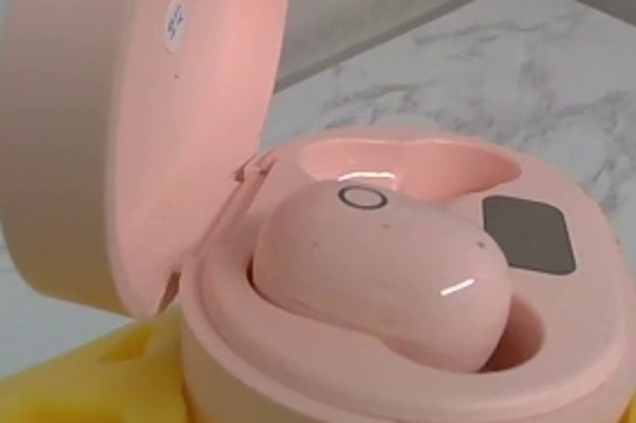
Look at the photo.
The physical length of the earbud at column 375, row 260 comes to roughly 22 millimeters.
Judging by eye, the earbud at column 375, row 260 is 68 millimeters from the camera.
